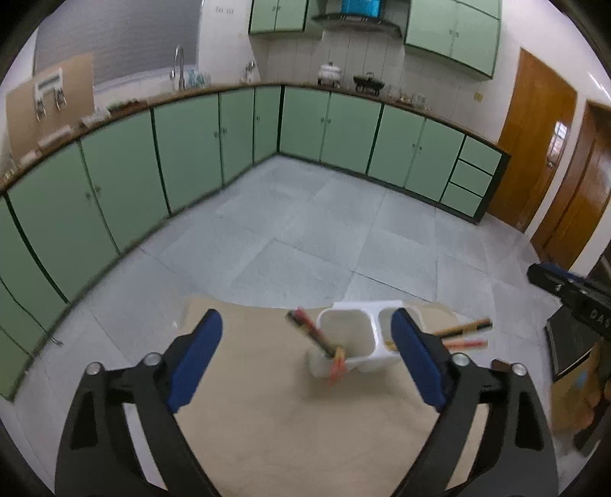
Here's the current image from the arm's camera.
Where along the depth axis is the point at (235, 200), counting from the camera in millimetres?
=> 1604 mm or so.
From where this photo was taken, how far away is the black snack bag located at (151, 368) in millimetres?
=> I can't tell, because I don't see any black snack bag.
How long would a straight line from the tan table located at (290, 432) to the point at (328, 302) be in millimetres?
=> Somewhere around 813 mm.
